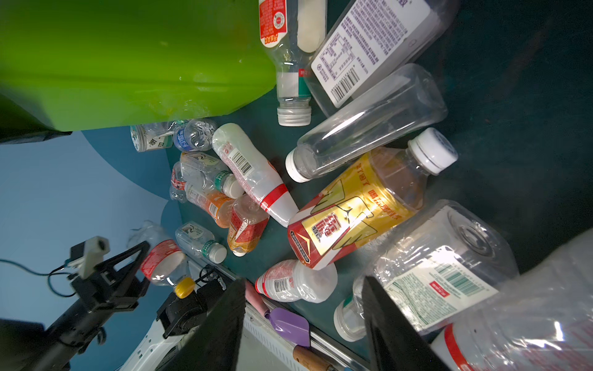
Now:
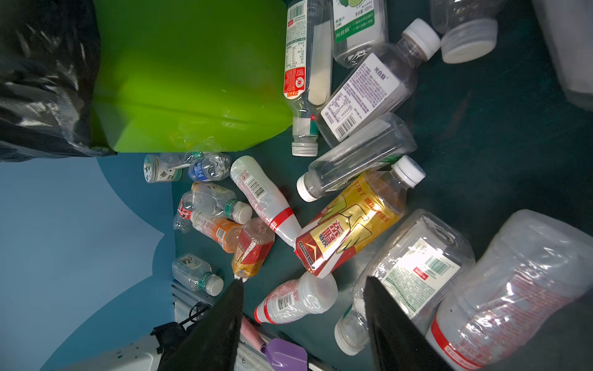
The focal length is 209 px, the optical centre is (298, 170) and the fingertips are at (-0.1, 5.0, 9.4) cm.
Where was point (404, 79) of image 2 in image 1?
[438, 4]
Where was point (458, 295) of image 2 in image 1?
[487, 316]
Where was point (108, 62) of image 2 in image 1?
out of view
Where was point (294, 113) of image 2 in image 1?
[278, 67]
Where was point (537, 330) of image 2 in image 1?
out of view
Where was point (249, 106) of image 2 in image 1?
[220, 63]
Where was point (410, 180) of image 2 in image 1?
[434, 165]
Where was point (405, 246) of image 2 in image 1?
[421, 252]
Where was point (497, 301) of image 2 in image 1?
[547, 342]
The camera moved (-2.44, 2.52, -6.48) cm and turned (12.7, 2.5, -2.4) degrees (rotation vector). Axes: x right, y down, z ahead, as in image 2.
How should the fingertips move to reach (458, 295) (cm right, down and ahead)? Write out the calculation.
In image 1: (487, 316)
Lens distortion: small
Corrected for the turn = (487, 316) rotated by (-12.7, -2.5, 2.4) degrees = (501, 400)
Disparity in y = 400 - 295 = 105 px
Pixels from centre = 400 - 170 = 230 px
Depth = (focal length * move down - pixels from centre * move ahead) / disparity = (209 * 2.52 - 230 * (-6.48)) / 105 = (526.68 - (-1490.4)) / 105 = 2017.08 / 105 = 19.2 cm
Right of the camera: about 14.7 cm
Down from the camera: about 10.8 cm
From the fingertips = (right, down, depth) - fingertips = (14.7, 10.8, 19.2) - (-0.1, 5.0, 9.4) = (14.8, 5.8, 9.8) cm
If I closed now, would that point be between the fingertips? no
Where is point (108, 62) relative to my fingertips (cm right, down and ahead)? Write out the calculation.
In image 1: out of view, so can't triangulate
Depth: about 16.0 cm
Right of the camera: about -14.7 cm
Down from the camera: about -7.7 cm
From the fingertips = (right, down, depth) - fingertips = (-14.7, -7.7, 16.0) - (-0.1, 5.0, 9.4) = (-14.6, -12.7, 6.6) cm
If I closed now, would that point be between the fingertips? no
